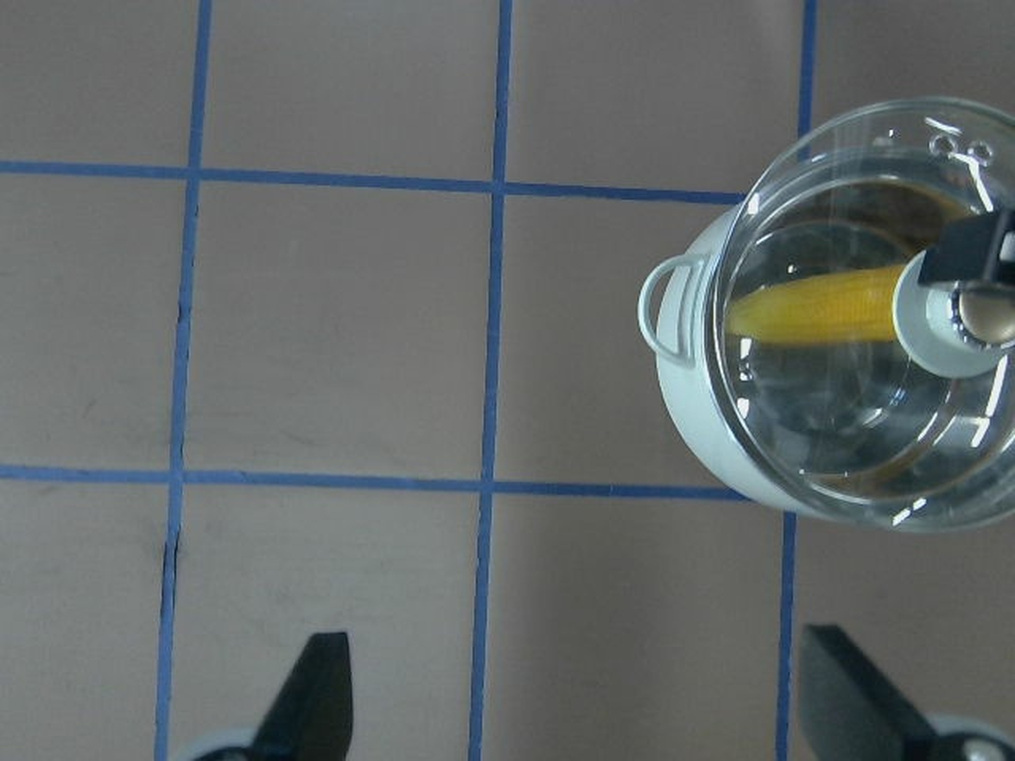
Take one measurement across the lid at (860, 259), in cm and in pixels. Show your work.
Physical size ≈ 24.7 cm
Edges: (860, 110), (860, 522)
Size in pixels = 522 − 110 = 412 px
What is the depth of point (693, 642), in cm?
57.3
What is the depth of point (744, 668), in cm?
57.4
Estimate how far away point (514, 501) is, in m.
0.574
